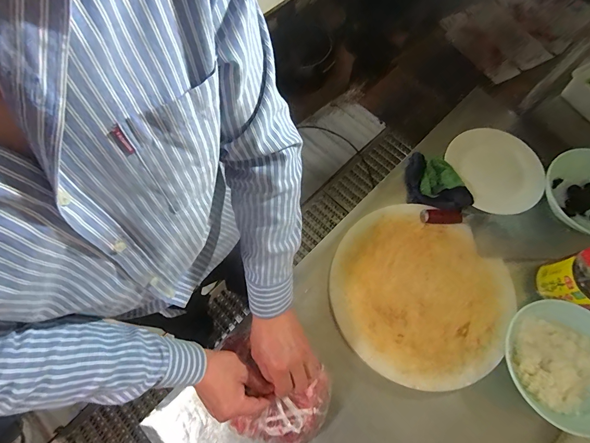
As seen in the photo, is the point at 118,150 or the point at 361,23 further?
the point at 361,23

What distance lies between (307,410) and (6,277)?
458 millimetres

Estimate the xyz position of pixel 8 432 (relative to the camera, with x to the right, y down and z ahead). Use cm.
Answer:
(-105.8, 77.8, 113.4)

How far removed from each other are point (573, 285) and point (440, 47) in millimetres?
1393

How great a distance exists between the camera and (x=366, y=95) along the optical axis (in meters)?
1.777

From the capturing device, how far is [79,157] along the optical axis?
220 millimetres

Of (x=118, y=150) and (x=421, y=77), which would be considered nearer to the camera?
(x=118, y=150)

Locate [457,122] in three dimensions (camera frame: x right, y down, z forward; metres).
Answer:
(0.713, -0.434, 1.341)

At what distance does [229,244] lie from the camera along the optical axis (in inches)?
23.81

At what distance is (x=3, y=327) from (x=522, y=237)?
3.528 feet

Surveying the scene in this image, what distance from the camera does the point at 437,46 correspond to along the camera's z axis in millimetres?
1540

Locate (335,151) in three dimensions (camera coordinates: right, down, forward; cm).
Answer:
(23.0, -39.7, 173.7)

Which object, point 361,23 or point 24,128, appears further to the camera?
point 361,23

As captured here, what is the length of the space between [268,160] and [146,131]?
0.168 m

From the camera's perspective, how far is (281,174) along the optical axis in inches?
15.14

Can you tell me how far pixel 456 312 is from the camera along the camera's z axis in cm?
64.4

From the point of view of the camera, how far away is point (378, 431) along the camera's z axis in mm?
582

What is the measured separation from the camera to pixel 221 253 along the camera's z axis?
607 millimetres

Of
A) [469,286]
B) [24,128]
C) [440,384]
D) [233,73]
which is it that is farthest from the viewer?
[469,286]

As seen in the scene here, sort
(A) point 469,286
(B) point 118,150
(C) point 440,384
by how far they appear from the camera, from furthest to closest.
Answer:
(A) point 469,286 > (C) point 440,384 > (B) point 118,150

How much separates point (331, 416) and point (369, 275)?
0.932 ft

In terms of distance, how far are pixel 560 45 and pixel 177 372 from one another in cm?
250.6

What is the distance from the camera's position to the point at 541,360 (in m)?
0.585
